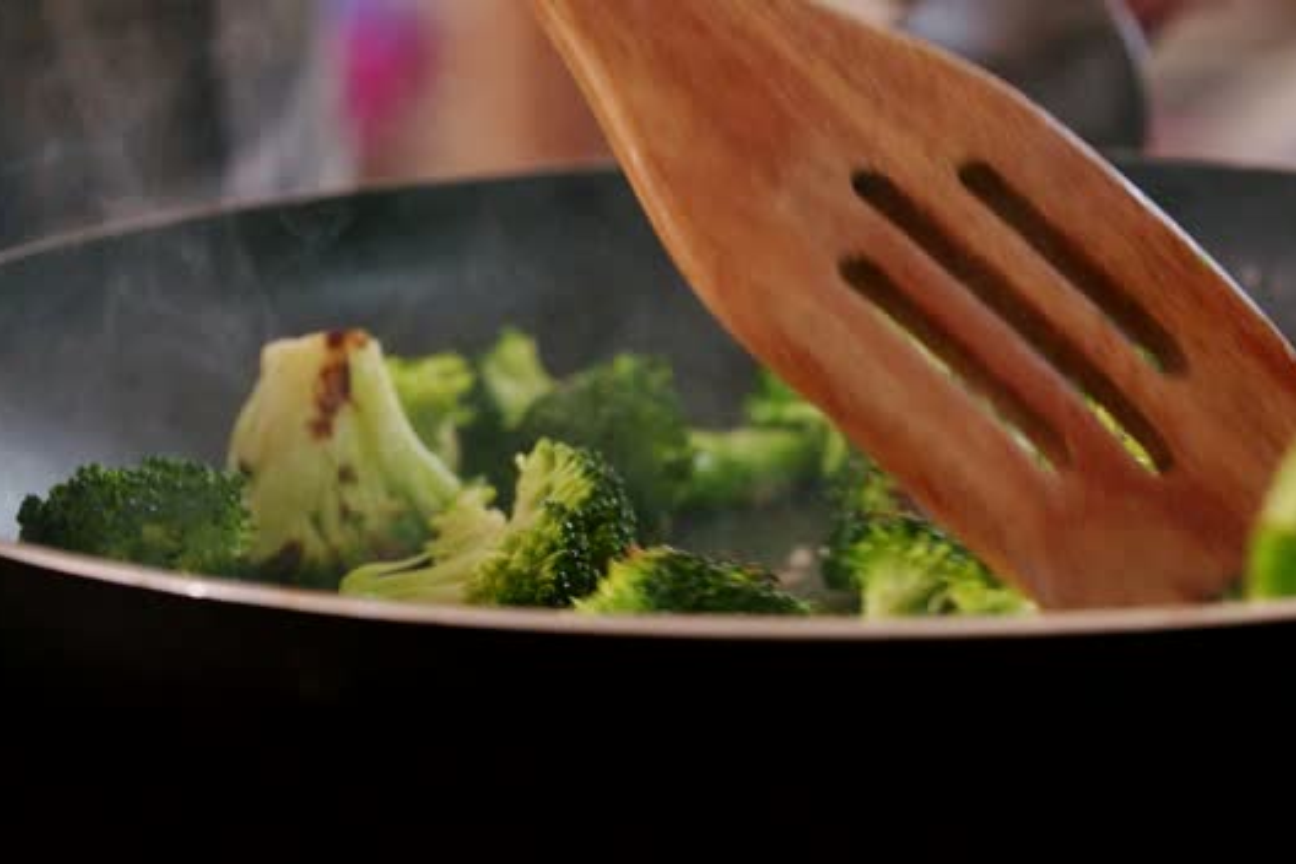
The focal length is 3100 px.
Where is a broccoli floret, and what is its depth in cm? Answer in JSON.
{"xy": [335, 462], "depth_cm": 55.7}
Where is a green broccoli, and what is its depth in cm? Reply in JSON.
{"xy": [521, 541], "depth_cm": 50.1}
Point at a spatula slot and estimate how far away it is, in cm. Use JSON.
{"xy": [1019, 320], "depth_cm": 49.2}
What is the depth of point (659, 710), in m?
0.38
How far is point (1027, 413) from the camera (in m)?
0.48
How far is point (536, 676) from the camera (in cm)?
38.2
